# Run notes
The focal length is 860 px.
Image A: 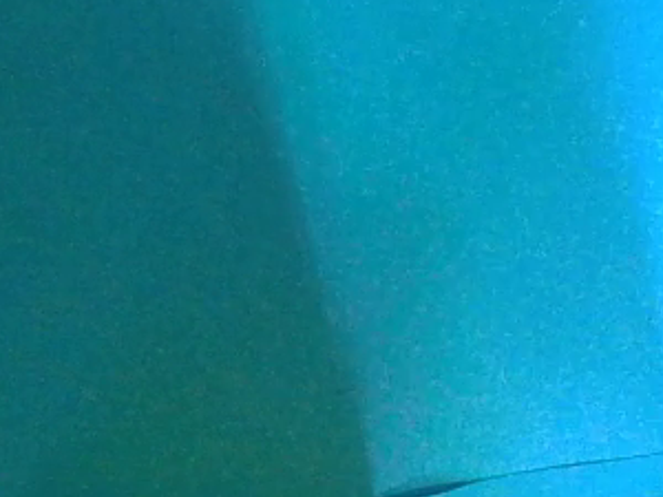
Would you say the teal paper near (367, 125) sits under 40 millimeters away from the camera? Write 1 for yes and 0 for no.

0

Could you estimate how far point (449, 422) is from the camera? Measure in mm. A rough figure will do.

I'd say 90 millimeters.

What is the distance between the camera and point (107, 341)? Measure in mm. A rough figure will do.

65 millimeters or so.

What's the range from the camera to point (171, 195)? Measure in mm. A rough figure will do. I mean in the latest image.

Depth: 65 millimeters.

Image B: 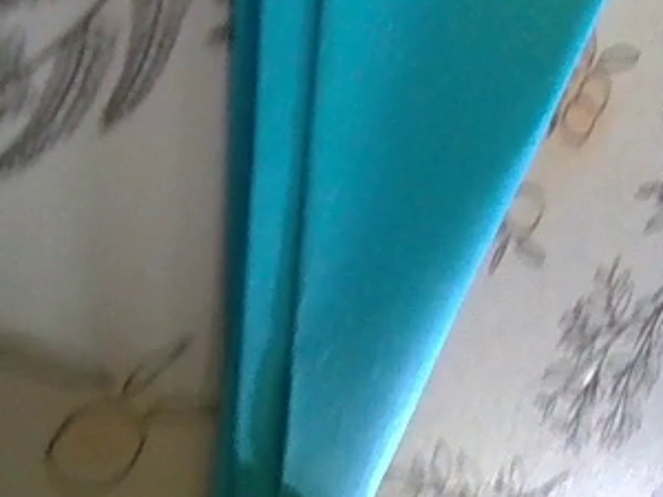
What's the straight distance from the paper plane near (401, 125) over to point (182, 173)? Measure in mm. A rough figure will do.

It comes to 23 millimeters.

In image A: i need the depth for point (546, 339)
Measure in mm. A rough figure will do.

About 95 millimeters from the camera.

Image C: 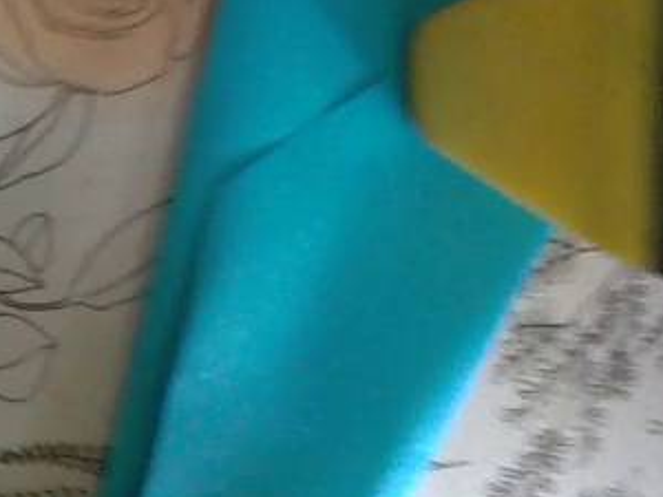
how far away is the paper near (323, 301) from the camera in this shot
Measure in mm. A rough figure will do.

Maybe 111 millimeters.

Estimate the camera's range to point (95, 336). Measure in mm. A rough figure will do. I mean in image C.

That's 96 millimeters.

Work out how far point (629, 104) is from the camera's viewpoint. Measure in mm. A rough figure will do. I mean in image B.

The camera is 104 millimeters from point (629, 104).

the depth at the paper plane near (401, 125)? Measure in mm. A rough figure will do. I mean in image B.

Roughly 85 millimeters from the viewpoint.

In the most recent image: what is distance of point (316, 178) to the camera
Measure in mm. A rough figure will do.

About 108 millimeters.

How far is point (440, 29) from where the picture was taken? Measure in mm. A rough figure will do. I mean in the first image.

About 73 millimeters.

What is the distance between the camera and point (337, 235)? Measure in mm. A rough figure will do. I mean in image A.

I'd estimate 74 millimeters.

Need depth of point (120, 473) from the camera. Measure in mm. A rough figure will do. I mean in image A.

The camera is 70 millimeters from point (120, 473).

